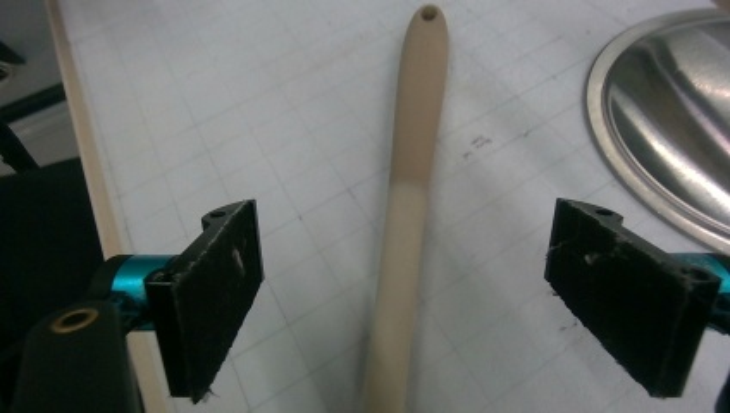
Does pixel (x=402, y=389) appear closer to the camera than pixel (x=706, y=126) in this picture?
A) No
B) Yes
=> B
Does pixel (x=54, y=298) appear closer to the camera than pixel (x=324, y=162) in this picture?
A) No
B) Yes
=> A
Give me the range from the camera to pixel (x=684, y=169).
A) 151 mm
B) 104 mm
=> A
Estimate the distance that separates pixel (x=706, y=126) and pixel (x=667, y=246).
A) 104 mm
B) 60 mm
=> B
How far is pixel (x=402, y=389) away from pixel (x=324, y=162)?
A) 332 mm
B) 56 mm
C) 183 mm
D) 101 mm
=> D
